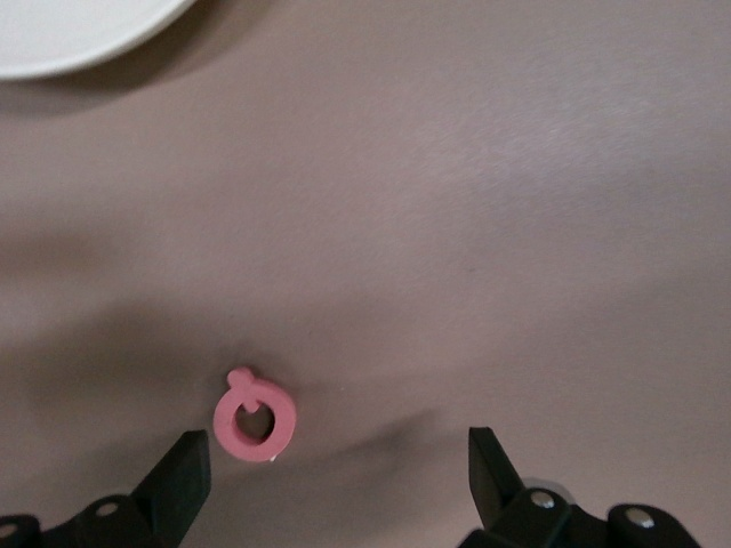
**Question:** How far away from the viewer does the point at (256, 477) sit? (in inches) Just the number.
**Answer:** 7.4

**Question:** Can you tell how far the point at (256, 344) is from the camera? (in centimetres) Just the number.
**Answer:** 18.5

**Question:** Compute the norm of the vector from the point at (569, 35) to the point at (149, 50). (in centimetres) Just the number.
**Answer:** 17.1

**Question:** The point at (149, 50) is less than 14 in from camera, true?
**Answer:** Yep.

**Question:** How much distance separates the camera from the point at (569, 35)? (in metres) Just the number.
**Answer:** 0.178

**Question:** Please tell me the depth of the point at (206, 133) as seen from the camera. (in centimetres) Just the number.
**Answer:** 18.0

